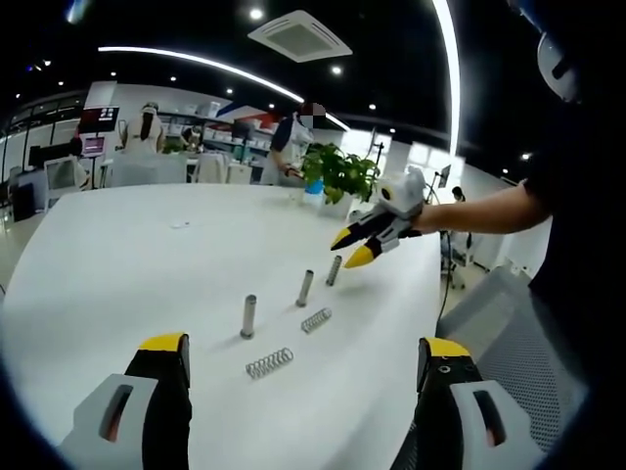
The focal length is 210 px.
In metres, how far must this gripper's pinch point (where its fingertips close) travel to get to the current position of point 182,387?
0.081

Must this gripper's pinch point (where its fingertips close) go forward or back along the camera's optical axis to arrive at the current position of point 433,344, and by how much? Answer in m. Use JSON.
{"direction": "back", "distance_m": 0.029}

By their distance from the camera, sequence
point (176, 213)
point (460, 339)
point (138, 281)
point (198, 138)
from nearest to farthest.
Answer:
point (138, 281), point (460, 339), point (176, 213), point (198, 138)

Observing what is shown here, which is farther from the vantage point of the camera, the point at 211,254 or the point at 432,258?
the point at 432,258

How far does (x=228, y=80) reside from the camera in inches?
139.42

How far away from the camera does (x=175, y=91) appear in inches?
115.78

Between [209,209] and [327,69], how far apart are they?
3.872 metres

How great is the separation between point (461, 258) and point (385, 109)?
3469mm

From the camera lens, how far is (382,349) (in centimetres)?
24.3

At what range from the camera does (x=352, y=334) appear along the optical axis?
10.38 inches

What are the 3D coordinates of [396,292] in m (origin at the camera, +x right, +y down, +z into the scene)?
(0.185, 0.107, 0.405)

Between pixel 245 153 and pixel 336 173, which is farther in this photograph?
pixel 245 153

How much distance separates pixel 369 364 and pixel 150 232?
49.3 cm

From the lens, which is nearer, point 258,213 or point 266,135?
point 258,213

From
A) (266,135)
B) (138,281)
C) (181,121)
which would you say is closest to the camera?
(138,281)

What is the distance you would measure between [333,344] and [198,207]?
605mm

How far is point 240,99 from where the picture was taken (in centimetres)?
407.2

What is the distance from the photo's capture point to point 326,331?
26.0 cm

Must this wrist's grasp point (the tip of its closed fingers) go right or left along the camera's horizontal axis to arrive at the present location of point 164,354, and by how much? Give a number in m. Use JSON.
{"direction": "left", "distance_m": 0.070}

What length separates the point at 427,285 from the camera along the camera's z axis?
0.475 metres

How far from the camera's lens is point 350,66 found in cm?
256.5

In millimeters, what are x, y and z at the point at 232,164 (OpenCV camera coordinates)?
(-1165, -1157, 2810)

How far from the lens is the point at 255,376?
0.170 metres

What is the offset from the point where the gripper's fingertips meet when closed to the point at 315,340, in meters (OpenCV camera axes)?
(0.004, 0.065, 0.125)

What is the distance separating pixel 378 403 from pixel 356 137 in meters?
5.766

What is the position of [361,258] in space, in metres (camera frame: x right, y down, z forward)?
(0.085, 0.028, 0.332)

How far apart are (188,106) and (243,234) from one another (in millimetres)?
4873
